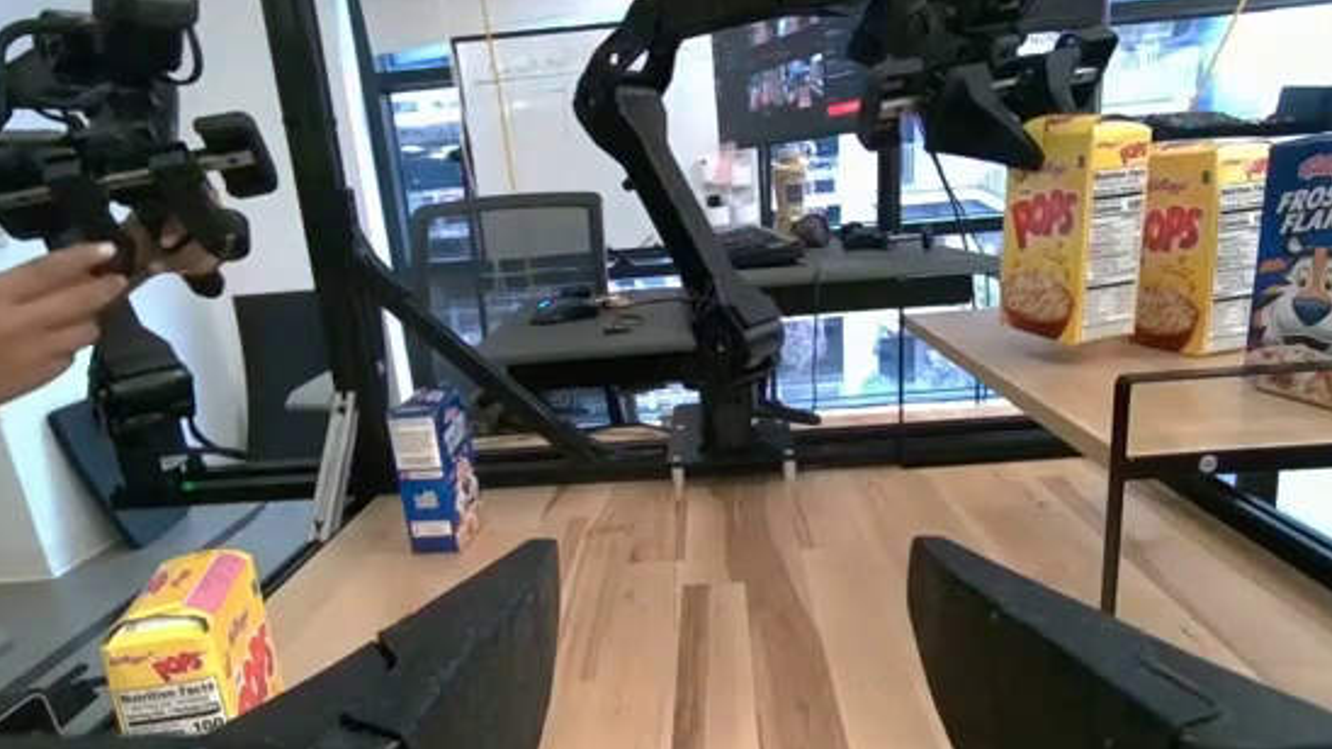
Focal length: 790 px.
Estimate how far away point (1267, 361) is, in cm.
39.6
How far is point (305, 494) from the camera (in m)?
0.821
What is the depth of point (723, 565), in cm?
59.5
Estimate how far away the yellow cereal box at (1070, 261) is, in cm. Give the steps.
Real size ~ 12.9 cm
Opposite edges: (1063, 341), (1083, 115)
Size in pixels = sqrt((1083 - 1063)**2 + (341 - 115)**2) = 227 px
Distance from the camera = focal length * real size / size in pixels = 790 * 12.9 / 227 = 44.9 cm
